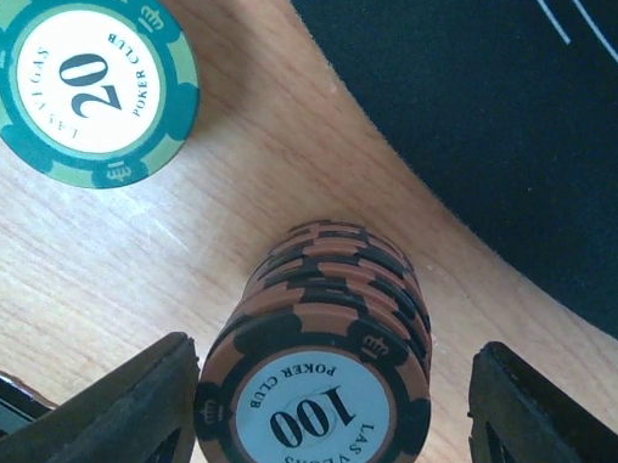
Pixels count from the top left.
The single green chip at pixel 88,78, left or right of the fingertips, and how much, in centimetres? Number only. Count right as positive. -4.7
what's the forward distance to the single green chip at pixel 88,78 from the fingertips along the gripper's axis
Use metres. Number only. 0.016
